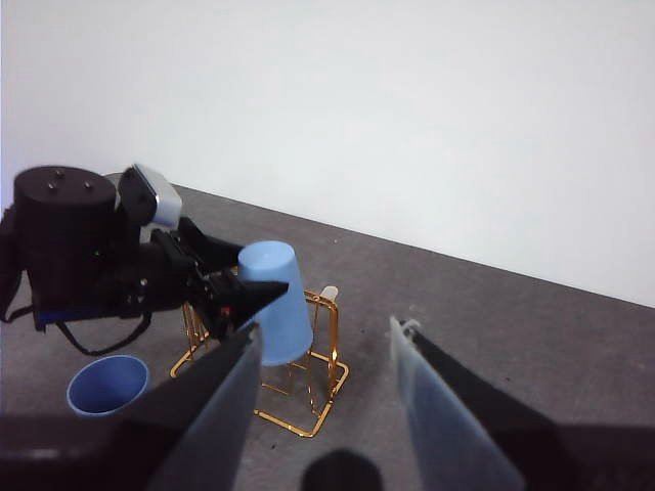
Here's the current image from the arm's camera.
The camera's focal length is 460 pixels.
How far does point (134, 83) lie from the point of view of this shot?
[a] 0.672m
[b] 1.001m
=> b
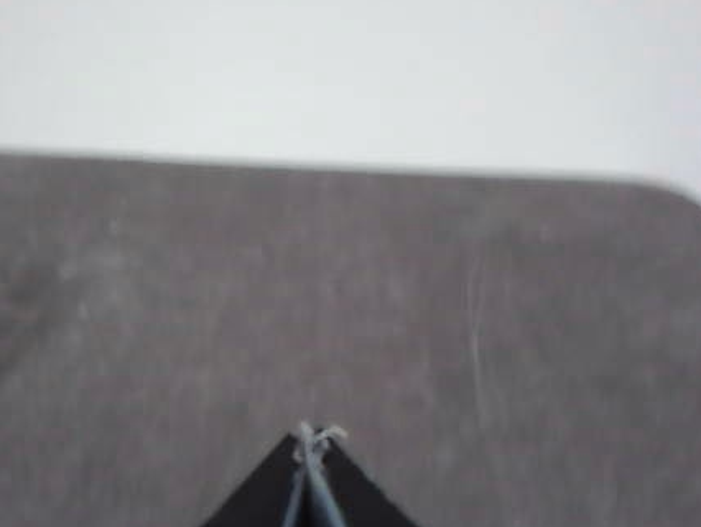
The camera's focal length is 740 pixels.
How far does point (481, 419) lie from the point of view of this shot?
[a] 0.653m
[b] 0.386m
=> b
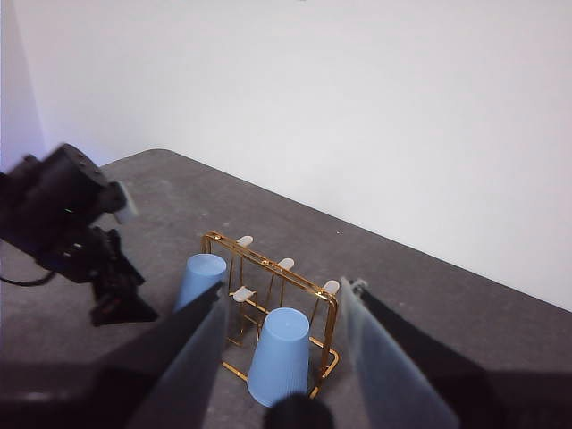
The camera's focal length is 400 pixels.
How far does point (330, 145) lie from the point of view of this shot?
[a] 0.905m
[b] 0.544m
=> a
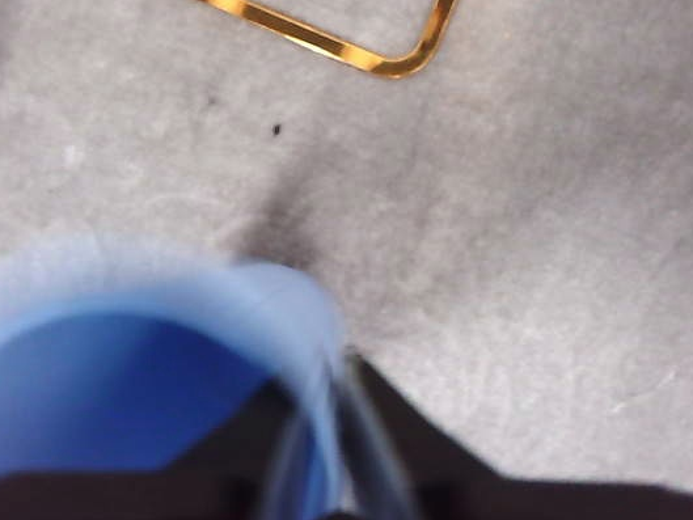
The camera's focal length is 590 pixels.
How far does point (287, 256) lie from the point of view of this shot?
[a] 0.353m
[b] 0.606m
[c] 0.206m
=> c
